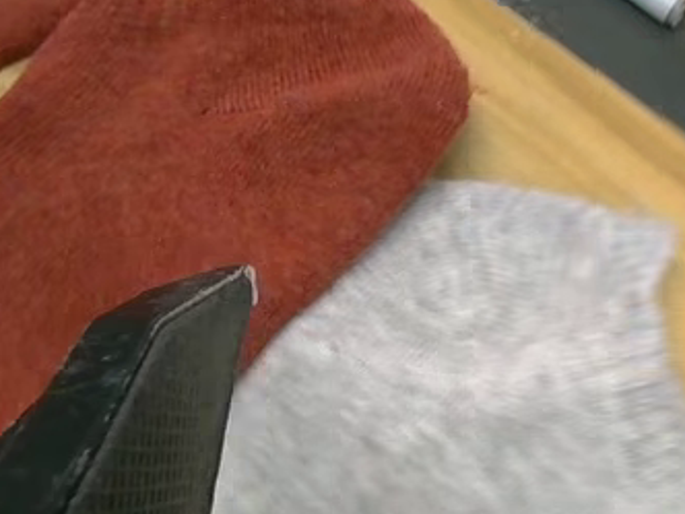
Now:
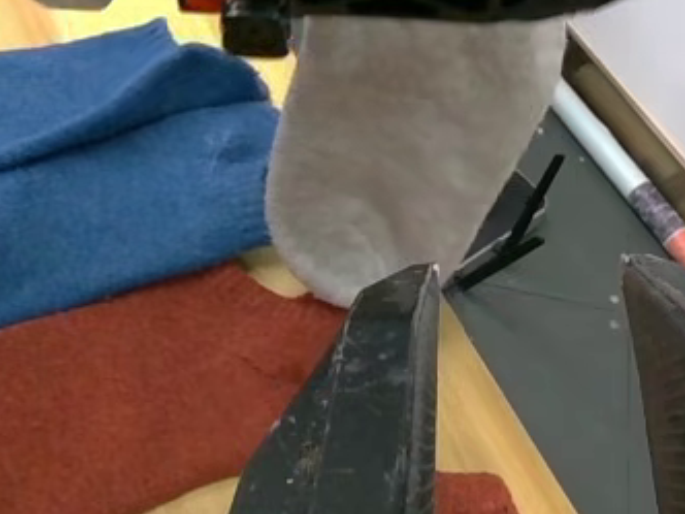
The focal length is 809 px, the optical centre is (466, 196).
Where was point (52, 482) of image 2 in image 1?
out of view
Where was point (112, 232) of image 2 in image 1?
out of view
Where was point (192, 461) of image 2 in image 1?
out of view
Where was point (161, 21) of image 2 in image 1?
out of view
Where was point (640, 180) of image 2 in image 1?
out of view
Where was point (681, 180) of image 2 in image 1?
out of view
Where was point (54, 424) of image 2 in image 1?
out of view
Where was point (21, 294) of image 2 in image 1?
out of view
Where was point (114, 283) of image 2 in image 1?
out of view
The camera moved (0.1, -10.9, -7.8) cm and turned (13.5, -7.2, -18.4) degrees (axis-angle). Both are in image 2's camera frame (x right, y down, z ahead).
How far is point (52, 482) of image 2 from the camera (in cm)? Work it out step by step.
Match in image 1: out of view, so can't triangulate
Estimated depth ≈ 25.1 cm
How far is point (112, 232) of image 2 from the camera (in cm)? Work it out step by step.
Match in image 1: out of view, so can't triangulate
Estimated depth ≈ 31.5 cm
